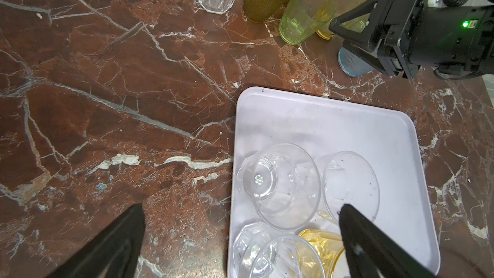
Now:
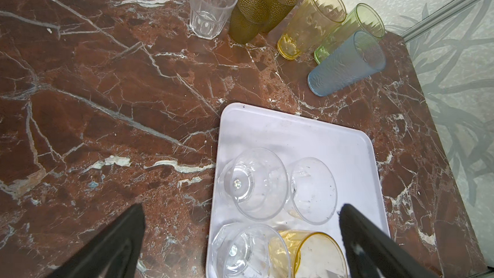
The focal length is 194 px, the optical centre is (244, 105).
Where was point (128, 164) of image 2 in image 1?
[137, 162]
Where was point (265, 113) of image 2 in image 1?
[288, 97]
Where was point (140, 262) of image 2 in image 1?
[155, 266]
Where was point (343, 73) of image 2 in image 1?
hidden
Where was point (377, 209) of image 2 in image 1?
[420, 201]
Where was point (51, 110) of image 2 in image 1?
[50, 107]
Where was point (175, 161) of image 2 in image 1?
[188, 157]
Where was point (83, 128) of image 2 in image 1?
[85, 125]
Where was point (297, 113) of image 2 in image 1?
[325, 95]
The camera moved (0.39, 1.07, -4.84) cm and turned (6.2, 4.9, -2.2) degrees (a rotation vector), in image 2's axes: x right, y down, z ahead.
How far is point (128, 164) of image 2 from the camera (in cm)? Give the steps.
Same point in image 1: (137, 162)
Lens distortion: small
Without the rotation = (137, 162) rotated by (-6.2, -4.9, 2.2) degrees = (107, 185)
Disparity in x = 107 - 128 = -21 px
Pixels from centre = 107 - 244 = -137 px
Depth = (focal length * move right - pixels from centre * move ahead) / disparity = (194 * 0.39 - (-137) * (-4.84)) / (-21) = (75.66 - 663.08) / (-21) = -587.42 / (-21) = 28.0 cm
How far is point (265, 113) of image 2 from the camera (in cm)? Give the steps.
Same point in image 1: (288, 97)
Lens distortion: small
Without the rotation = (288, 97) rotated by (-6.2, -4.9, 2.2) degrees = (271, 119)
Disparity in x = 271 - 265 = 6 px, too small to triangulate
Depth by eye: about 39.2 cm
